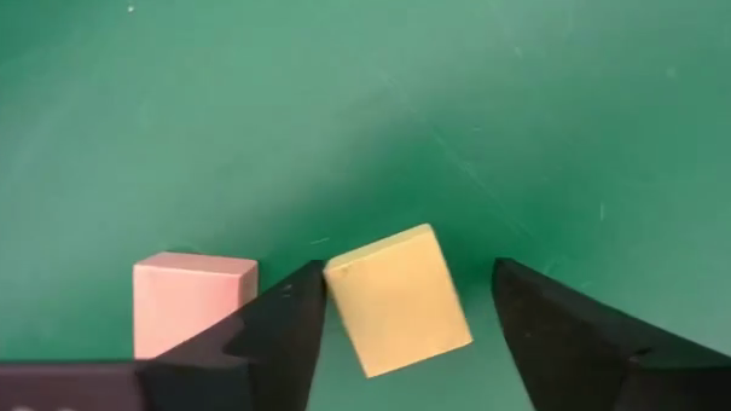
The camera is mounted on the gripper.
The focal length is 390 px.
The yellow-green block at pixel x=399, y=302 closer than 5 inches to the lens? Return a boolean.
True
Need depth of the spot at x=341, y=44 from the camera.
4.4 inches
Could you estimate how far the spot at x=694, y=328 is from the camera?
4.6 inches
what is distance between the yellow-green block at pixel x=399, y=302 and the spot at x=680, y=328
3.7 inches
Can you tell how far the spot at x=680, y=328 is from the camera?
4.6 inches
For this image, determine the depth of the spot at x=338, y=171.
4.7 inches
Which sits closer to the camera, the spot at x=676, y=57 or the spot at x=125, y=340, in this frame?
The spot at x=676, y=57
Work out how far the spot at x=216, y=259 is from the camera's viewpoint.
4.7 inches
